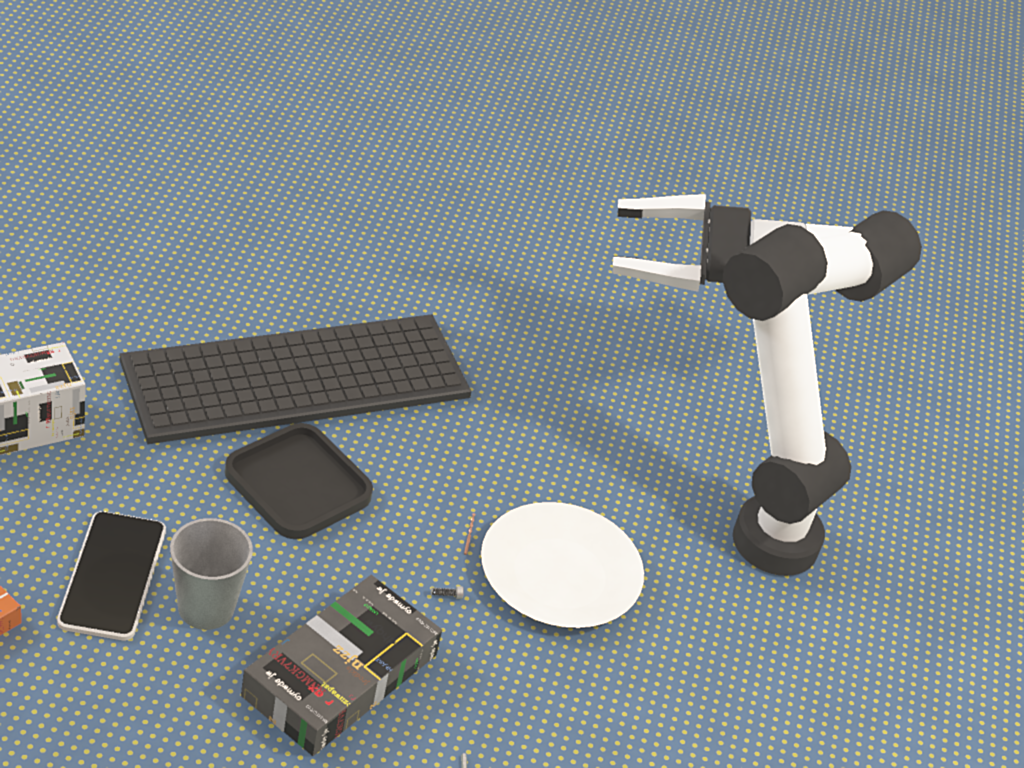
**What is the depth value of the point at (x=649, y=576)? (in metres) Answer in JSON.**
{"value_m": 1.89}

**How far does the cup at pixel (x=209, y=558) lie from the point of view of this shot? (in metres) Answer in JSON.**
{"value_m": 1.76}

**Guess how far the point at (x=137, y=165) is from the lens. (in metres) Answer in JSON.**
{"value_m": 2.24}

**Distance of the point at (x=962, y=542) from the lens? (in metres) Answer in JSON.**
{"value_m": 2.00}

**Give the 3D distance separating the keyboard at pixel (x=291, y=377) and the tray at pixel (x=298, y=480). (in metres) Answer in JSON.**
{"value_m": 0.14}

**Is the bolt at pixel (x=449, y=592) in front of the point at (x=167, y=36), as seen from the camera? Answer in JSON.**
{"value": true}

